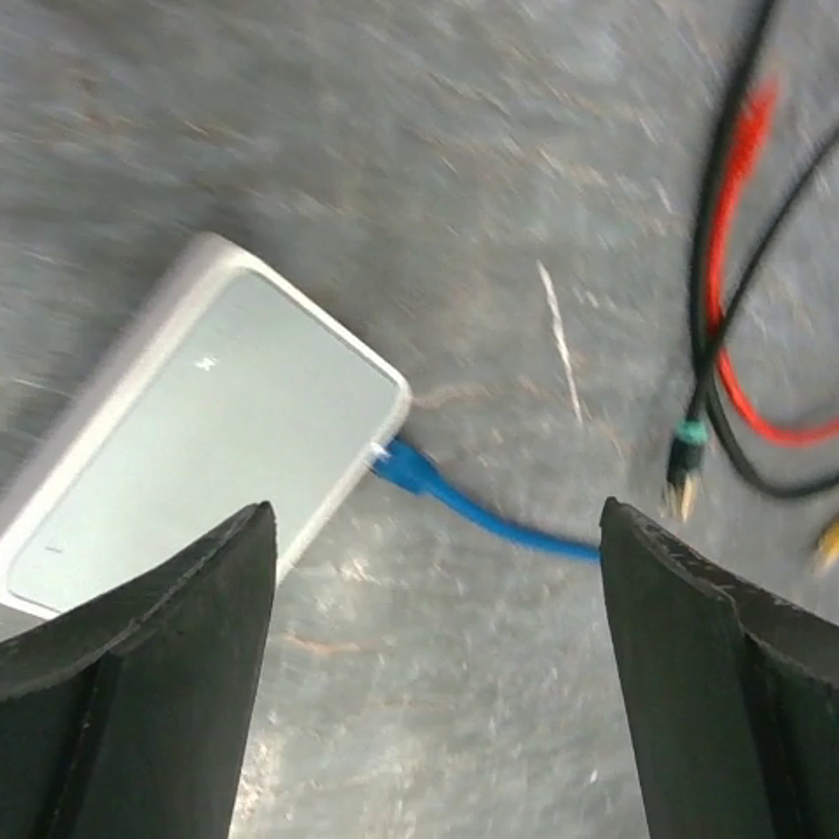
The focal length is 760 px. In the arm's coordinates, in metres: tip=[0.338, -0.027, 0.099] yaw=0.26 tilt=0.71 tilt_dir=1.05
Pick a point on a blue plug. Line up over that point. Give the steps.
Blue plug: pixel (401, 465)
Spot straight below the gripper: (309, 405)
Offset right in the picture ≈ 0.032 m
Offset up in the picture ≈ -0.030 m
Picture right, in the arm's axes = (cos(yaw), sin(yaw)) = (cos(0.26), sin(0.26)) = (0.966, 0.257)
Picture up, in the arm's axes = (-sin(yaw), cos(yaw)) = (-0.257, 0.966)
Move = offset right × picture right + offset up × picture up = 0.032 × (0.966, 0.257) + (-0.030) × (-0.257, 0.966) = (0.039, -0.021) m
Goal = tip + move = (0.338, -0.027) + (0.039, -0.021) = (0.377, -0.048) m
Distance to move = √(0.039² + (-0.021)²) = 0.044 m
Lined up before moving (within 0.02 m)? 0.044 ≥ 0.02, so no
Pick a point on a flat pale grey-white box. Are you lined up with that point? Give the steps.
Flat pale grey-white box: pixel (194, 420)
Spot straight below the gripper: (309, 405)
Offset right in the picture ≈ -0.031 m
Offset up in the picture ≈ 0.002 m
Picture right, in the arm's axes = (cos(yaw), sin(yaw)) = (cos(0.26), sin(0.26)) = (0.966, 0.257)
Picture up, in the arm's axes = (-sin(yaw), cos(yaw)) = (-0.257, 0.966)
Move = offset right × picture right + offset up × picture up = -0.031 × (0.966, 0.257) + 0.002 × (-0.257, 0.966) = (-0.030, -0.006) m
Goal = tip + move = (0.338, -0.027) + (-0.030, -0.006) = (0.308, -0.033) m
Distance to move = √((-0.030)² + (-0.006)²) = 0.031 m
Lined up (within 0.02 m)? 0.031 ≥ 0.02, so no
